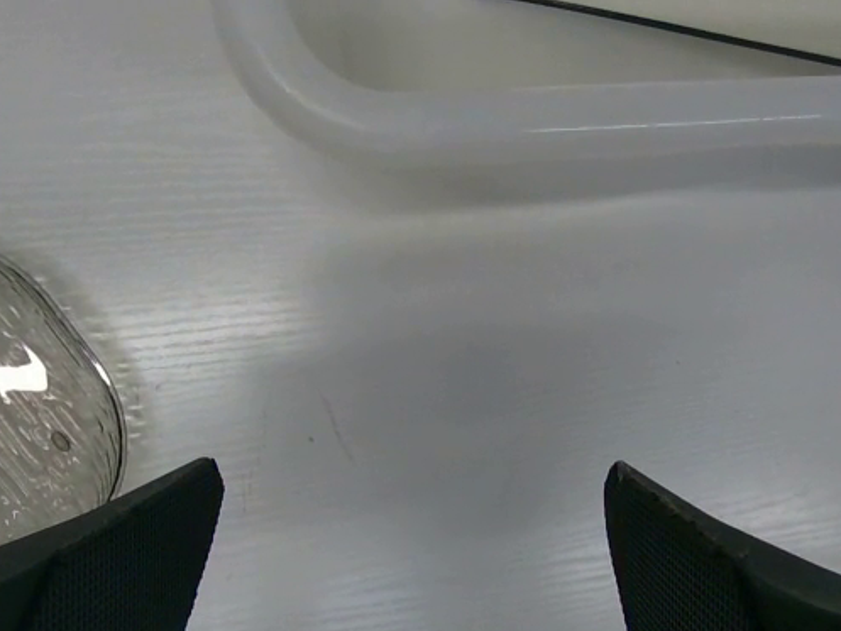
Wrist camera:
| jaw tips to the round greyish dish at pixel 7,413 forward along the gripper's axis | 0.09m. |
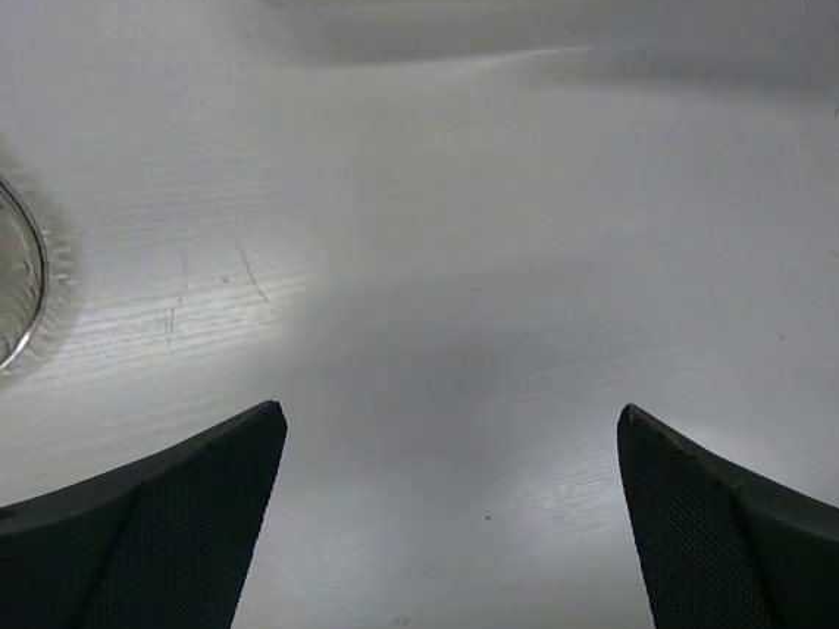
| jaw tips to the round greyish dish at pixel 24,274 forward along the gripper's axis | 0.11m. |
